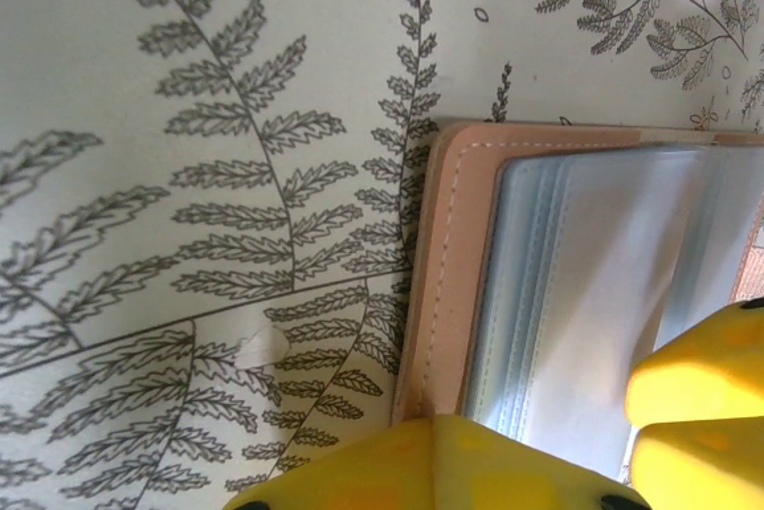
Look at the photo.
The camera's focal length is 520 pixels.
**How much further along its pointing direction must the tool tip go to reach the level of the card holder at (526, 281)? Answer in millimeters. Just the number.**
11

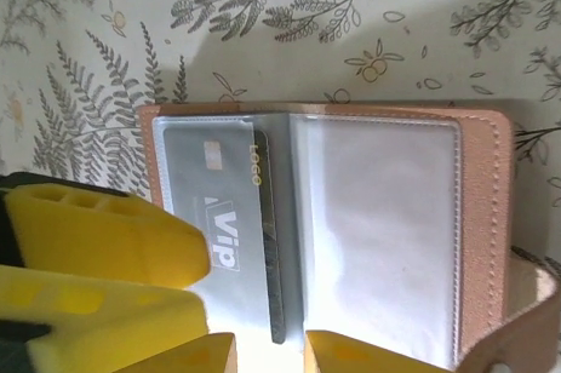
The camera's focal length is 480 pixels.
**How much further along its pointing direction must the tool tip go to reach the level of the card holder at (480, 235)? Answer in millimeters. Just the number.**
39

